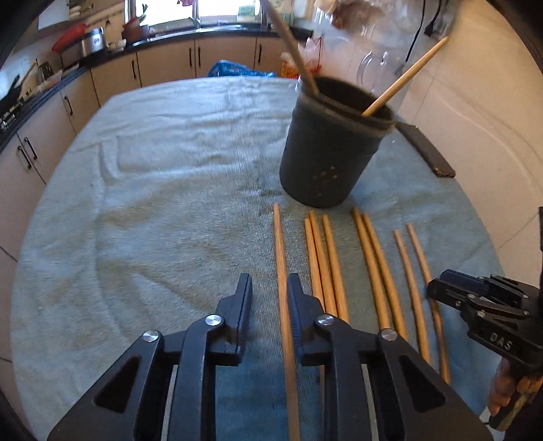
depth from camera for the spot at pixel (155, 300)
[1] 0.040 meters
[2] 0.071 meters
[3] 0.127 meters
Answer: 3
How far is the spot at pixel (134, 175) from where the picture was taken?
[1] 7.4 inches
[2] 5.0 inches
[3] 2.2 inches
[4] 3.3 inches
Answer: 1
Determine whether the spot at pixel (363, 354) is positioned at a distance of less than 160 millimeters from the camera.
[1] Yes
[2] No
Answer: 1
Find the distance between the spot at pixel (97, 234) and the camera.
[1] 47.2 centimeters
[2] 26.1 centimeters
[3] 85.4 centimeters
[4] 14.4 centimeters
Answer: 4
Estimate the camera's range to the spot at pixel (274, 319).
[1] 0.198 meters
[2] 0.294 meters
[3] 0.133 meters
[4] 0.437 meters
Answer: 3
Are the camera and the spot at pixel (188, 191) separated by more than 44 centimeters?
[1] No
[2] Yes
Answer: 1
